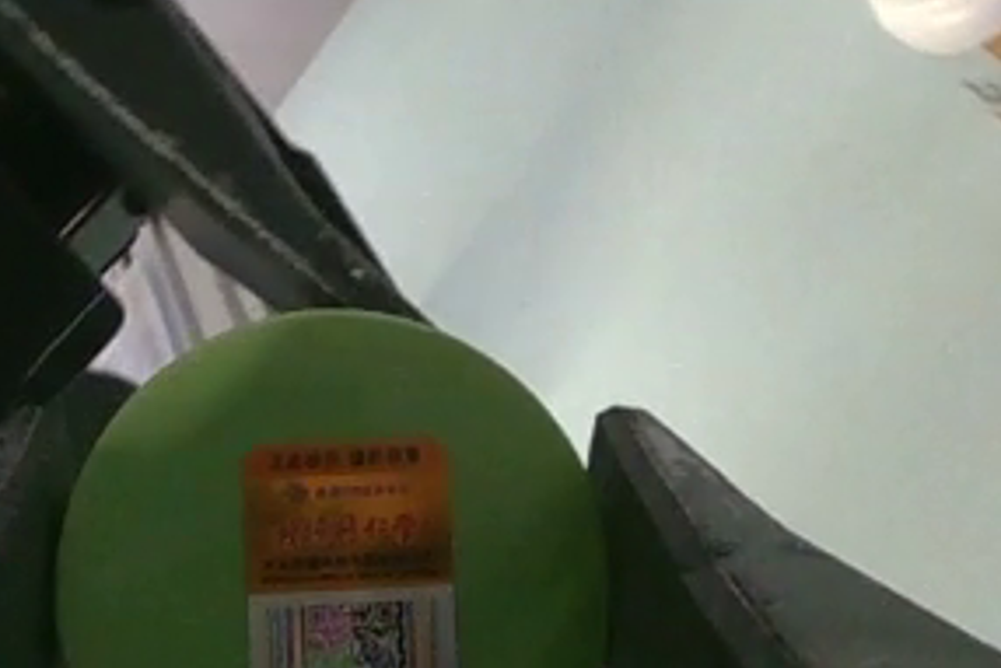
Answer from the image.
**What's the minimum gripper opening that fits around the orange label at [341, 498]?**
0.5 in

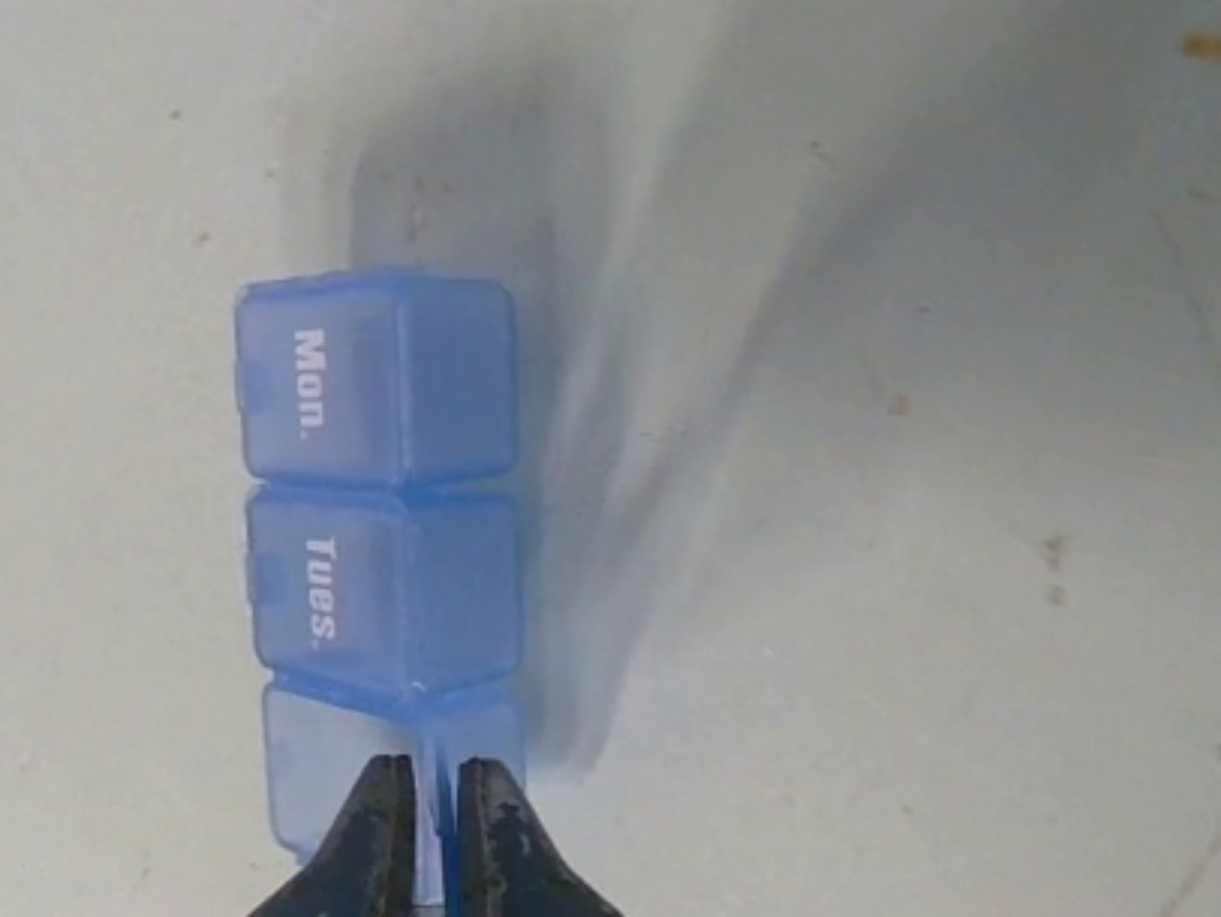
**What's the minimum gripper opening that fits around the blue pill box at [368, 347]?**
1.5 in

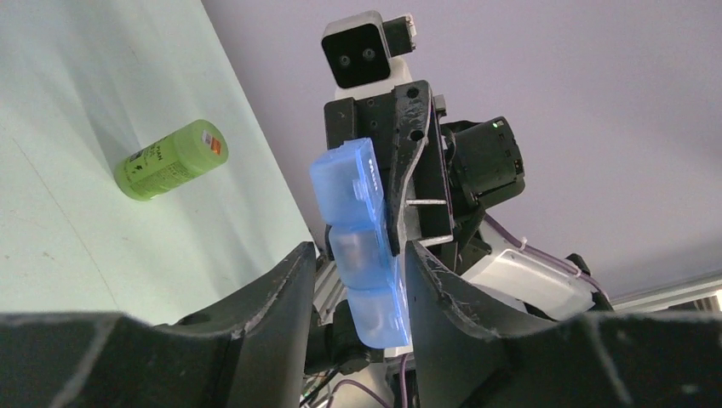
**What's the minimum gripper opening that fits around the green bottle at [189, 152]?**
1.8 in

